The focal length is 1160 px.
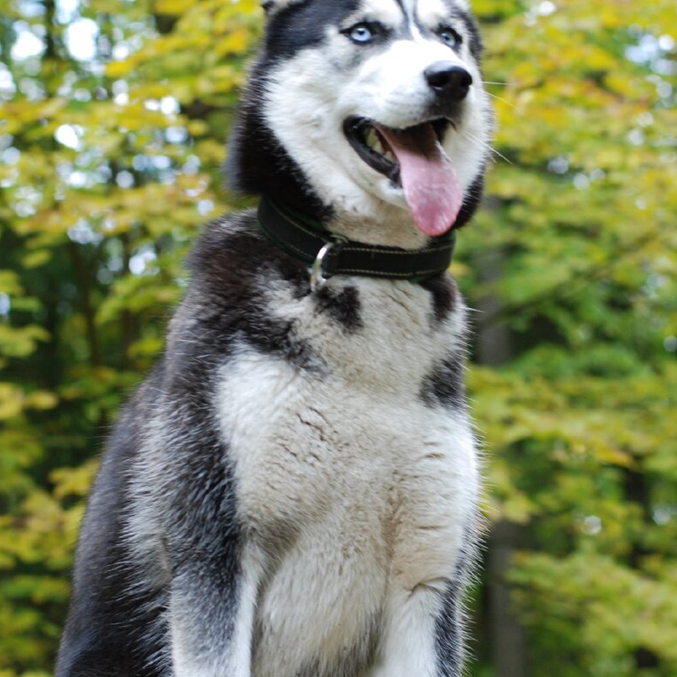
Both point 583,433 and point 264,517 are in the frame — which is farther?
point 583,433

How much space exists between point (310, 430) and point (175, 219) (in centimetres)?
275

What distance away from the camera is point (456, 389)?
9.47 feet

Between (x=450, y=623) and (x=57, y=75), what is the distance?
420 cm

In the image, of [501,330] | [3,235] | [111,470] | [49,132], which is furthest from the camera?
[501,330]

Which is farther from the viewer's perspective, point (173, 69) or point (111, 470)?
point (173, 69)

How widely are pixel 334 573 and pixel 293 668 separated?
0.92 ft

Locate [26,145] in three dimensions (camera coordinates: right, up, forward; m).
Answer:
(-1.73, 1.07, 6.32)

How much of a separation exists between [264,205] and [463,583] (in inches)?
42.2

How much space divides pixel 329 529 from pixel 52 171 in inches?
127

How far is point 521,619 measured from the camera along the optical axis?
910cm

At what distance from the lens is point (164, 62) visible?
5489 mm

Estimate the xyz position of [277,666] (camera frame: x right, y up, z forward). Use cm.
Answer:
(-14, -77, 271)

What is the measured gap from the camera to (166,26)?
21.7 feet

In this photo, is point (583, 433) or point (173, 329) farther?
point (583, 433)

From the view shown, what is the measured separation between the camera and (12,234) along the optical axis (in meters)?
7.83

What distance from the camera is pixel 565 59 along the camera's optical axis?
5702 millimetres

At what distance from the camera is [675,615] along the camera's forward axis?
664 centimetres

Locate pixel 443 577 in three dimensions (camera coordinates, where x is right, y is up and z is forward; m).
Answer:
(0.24, -0.56, 2.72)

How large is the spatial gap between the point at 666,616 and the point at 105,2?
4591mm

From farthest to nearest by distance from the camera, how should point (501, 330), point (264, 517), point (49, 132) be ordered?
1. point (501, 330)
2. point (49, 132)
3. point (264, 517)

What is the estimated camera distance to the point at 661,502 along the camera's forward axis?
14.4 m

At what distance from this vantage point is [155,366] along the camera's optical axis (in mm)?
3194
